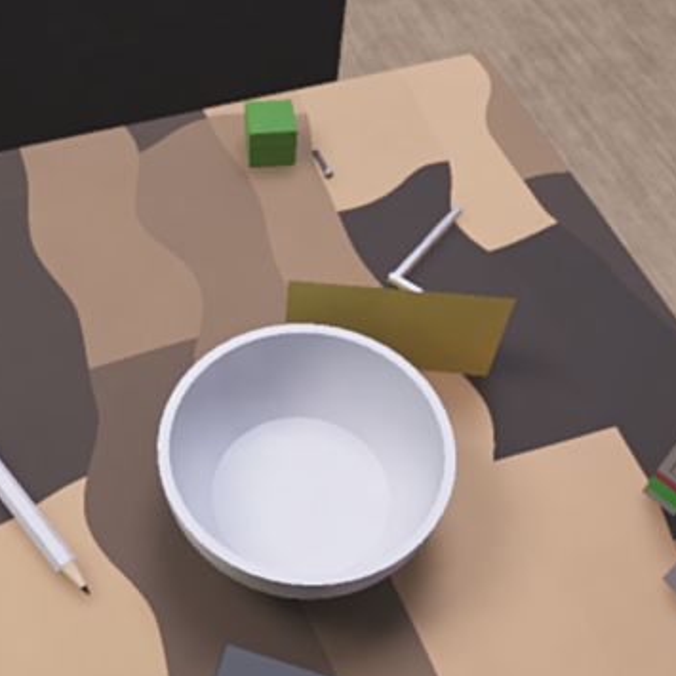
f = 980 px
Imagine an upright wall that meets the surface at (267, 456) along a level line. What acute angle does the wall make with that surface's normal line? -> 0 degrees.
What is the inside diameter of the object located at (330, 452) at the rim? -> 11.7 cm.
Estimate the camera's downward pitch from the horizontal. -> 54 degrees.
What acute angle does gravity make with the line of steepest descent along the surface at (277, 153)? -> 0 degrees.
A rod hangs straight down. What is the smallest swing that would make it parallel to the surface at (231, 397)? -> 25 degrees.
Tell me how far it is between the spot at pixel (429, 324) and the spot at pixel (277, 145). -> 16.2 cm.
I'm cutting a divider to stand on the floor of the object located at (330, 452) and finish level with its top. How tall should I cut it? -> 4.6 cm.
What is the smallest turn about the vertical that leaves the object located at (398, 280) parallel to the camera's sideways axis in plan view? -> 55 degrees.
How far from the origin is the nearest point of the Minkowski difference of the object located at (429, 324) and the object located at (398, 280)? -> 1.9 cm.
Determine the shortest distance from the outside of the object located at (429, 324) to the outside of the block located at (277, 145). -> 11.5 cm.
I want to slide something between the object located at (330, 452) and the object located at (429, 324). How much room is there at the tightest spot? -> 1.5 cm.
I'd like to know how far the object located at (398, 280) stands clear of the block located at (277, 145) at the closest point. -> 9.2 cm.
